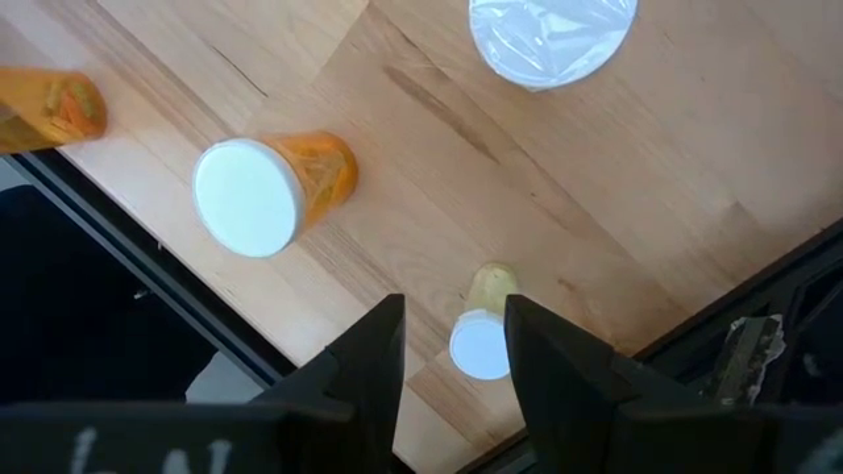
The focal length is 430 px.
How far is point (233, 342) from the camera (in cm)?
26.3
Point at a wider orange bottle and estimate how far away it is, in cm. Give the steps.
Pixel: (54, 116)
Edges: (53, 71), (53, 146)
Span in the image = 146 − 71 = 75 px
Physical span ≈ 3.8 cm
Depth = focal length × physical span / span in the image = 430 × 3.8 / 75 = 21.8 cm
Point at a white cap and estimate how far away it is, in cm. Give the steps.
Pixel: (246, 186)
Edges: (248, 138), (248, 256)
Span in the image = 256 − 138 = 118 px
Physical span ≈ 4.4 cm
Depth = focal length × physical span / span in the image = 430 × 4.4 / 118 = 16.0 cm
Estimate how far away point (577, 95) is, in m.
0.179
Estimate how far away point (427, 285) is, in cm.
22.3
